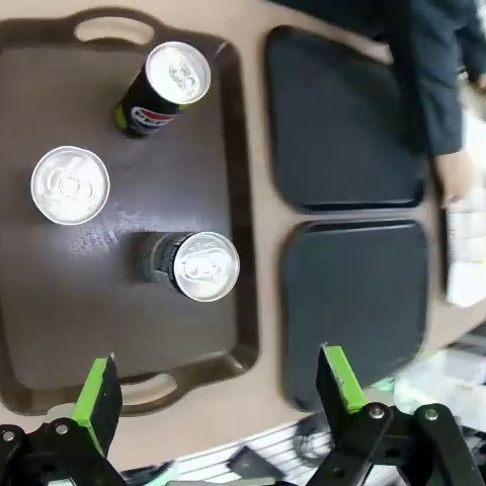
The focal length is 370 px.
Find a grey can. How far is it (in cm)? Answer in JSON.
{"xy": [193, 263], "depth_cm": 26.1}
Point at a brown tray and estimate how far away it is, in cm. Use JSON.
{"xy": [65, 298], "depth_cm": 34.0}
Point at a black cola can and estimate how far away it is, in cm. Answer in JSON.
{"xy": [173, 80], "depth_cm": 25.1}
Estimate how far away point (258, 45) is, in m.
0.427
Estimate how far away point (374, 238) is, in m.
0.520
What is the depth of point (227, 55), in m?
0.393
